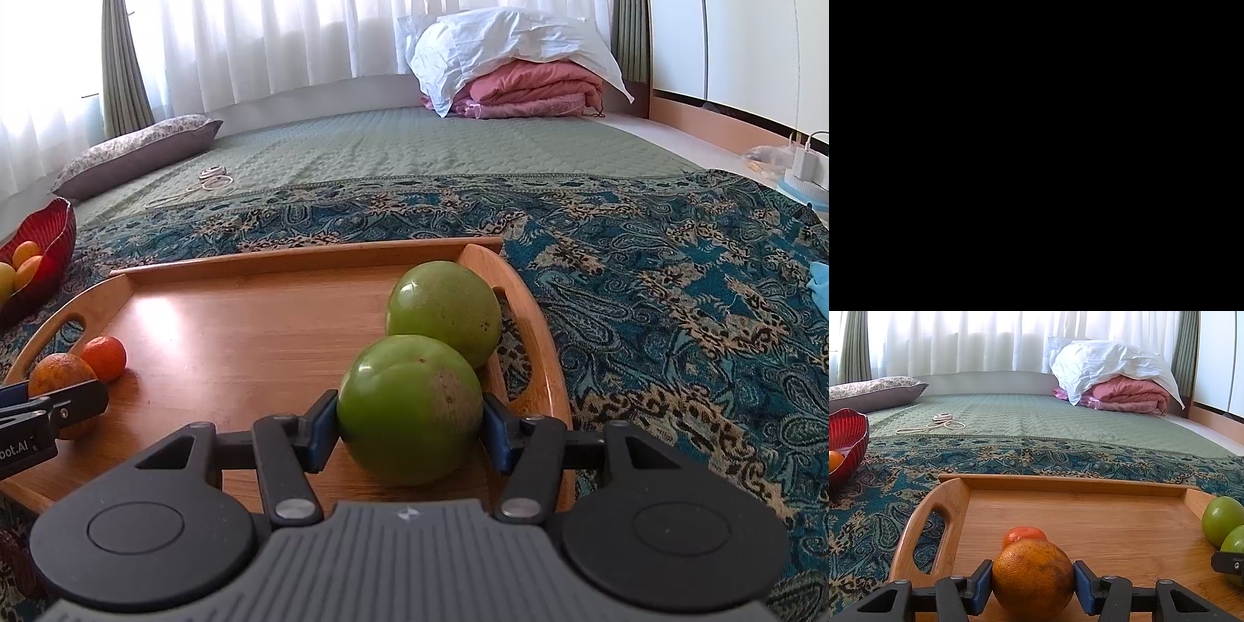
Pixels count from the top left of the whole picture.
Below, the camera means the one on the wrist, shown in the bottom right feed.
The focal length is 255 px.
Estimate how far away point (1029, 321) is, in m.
1.27
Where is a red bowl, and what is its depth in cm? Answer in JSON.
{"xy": [842, 433], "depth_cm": 36.4}
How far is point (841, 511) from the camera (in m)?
0.25
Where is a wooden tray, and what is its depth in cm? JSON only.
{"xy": [1104, 508], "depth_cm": 29.5}
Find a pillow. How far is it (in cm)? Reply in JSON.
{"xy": [863, 393], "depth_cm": 90.8}
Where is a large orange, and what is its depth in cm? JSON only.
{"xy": [1033, 579], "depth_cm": 12.7}
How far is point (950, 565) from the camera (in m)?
0.19
